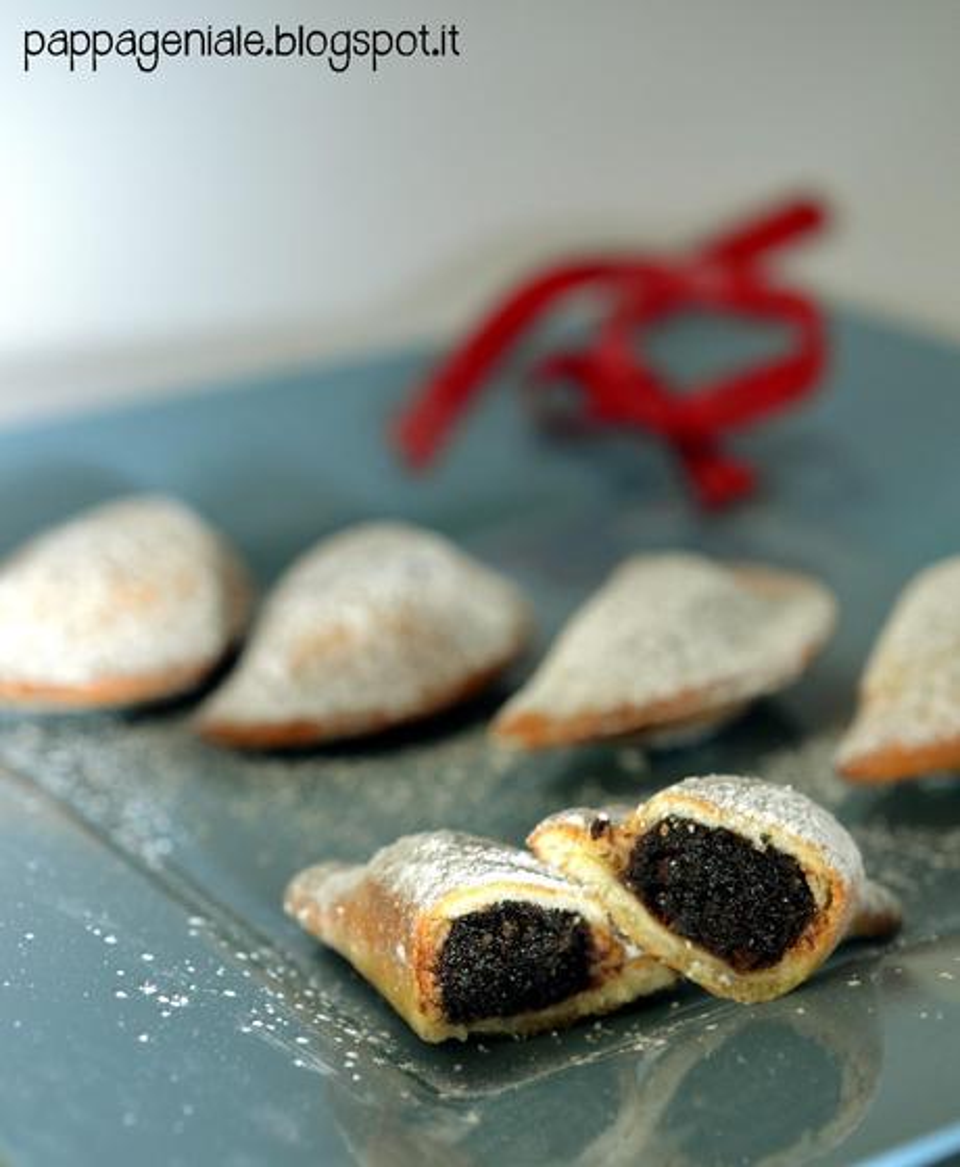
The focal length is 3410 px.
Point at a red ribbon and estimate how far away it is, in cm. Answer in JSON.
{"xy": [625, 360], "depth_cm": 74.6}
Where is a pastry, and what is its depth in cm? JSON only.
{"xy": [474, 936], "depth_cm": 51.1}
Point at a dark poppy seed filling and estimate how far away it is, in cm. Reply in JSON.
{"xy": [721, 892], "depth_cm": 51.4}
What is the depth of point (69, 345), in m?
0.74
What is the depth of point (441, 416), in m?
0.74
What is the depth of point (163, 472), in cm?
70.7
